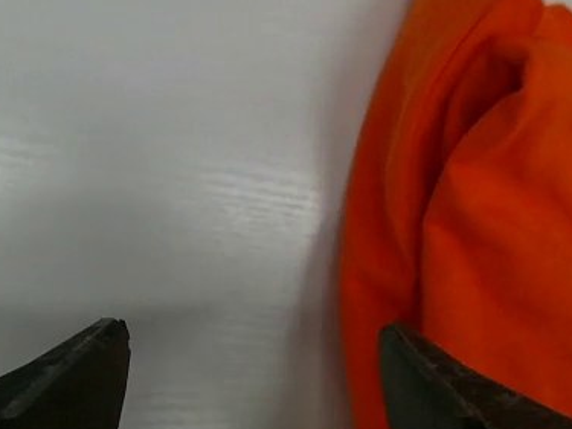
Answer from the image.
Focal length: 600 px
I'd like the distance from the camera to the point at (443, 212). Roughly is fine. 20 cm.
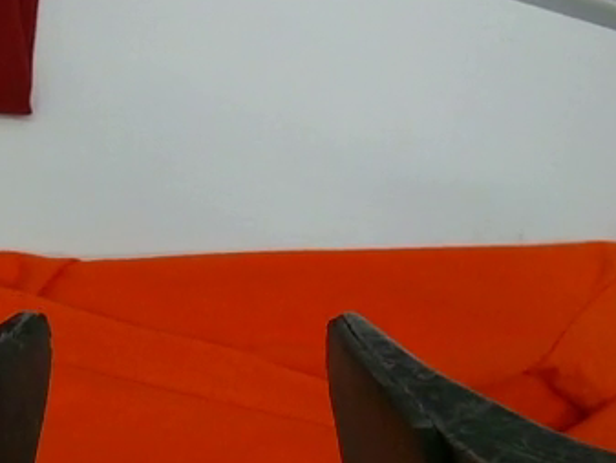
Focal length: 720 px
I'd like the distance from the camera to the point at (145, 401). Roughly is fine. 36 cm.
